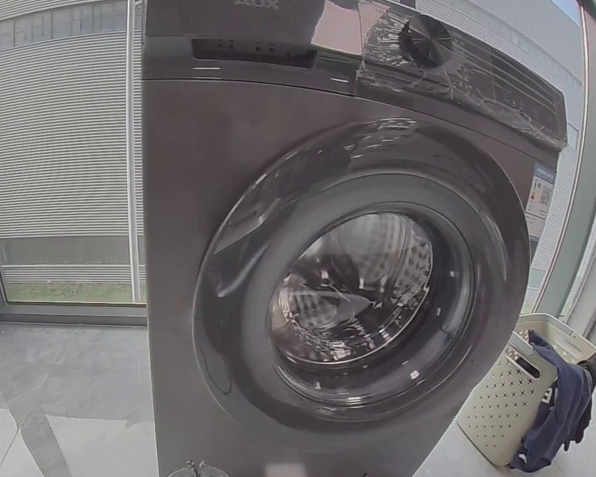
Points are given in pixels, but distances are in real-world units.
[INFO] Distance (the spot at (293, 243), the spot at (173, 191)): 0.14 meters
[INFO] sensor-to-spot at (24, 188) distance: 0.82 meters
[INFO] more distant: the spot at (293, 243) or the spot at (86, 188): the spot at (86, 188)
[INFO] direct distance the spot at (107, 201)–the spot at (86, 188): 0.09 meters
